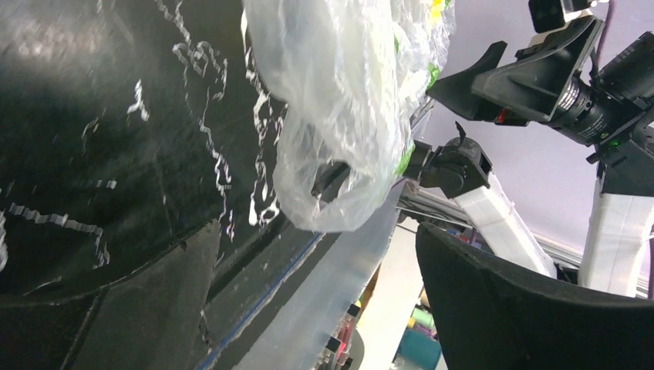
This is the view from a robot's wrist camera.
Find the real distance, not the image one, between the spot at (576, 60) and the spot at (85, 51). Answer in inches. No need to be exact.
15
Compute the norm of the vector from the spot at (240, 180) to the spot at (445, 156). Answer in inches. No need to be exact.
14
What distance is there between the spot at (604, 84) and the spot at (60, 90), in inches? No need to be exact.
18
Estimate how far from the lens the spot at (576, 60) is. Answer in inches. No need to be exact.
12
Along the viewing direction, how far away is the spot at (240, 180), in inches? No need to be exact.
9
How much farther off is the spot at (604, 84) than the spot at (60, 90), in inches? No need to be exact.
10
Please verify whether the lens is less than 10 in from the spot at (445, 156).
no
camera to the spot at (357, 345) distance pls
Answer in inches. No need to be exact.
59
